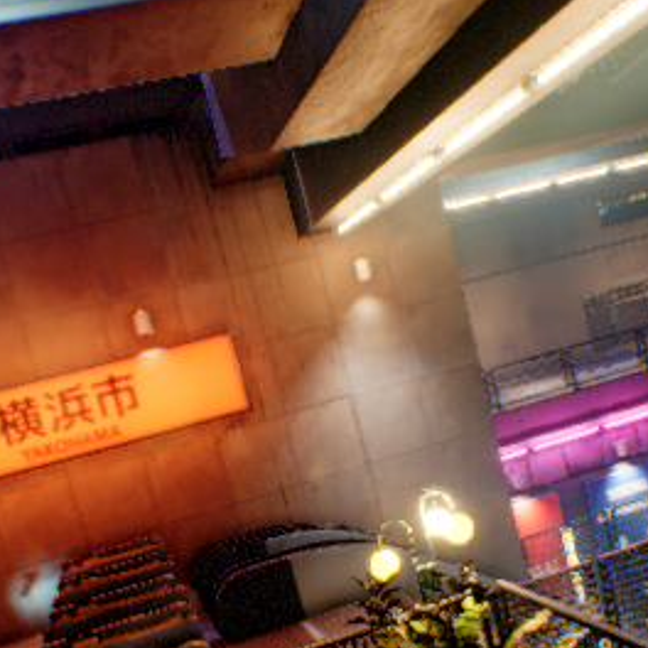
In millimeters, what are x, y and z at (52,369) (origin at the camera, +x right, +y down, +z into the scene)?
(-5264, 964, 14984)

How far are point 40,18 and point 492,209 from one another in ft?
131

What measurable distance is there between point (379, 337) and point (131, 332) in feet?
16.9

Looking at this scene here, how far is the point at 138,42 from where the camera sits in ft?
30.5

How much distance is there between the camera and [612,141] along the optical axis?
978 inches

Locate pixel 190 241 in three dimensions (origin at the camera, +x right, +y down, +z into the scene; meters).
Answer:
(-2.70, -1.49, 16.01)

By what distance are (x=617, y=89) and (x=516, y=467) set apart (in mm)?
10615

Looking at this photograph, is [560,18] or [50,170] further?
[50,170]

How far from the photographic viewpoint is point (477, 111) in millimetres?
10273

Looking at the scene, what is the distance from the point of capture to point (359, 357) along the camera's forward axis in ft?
54.8

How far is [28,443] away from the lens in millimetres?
14506

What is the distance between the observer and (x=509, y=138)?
72.9 ft

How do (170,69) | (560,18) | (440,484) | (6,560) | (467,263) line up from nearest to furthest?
1. (560,18)
2. (170,69)
3. (6,560)
4. (440,484)
5. (467,263)

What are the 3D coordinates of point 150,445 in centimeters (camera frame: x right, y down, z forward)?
(-348, 250, 1532)

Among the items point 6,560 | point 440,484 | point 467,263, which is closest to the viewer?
point 6,560

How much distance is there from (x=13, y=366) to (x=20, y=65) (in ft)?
24.1

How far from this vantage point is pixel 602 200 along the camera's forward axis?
4821 centimetres

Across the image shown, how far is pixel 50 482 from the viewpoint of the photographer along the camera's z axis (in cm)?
1471

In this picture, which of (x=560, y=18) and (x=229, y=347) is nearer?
(x=560, y=18)

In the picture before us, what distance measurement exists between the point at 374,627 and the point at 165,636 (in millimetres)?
3695

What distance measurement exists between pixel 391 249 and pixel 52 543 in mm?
9191

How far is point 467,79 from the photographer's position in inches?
364

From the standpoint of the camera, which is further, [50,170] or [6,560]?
[50,170]
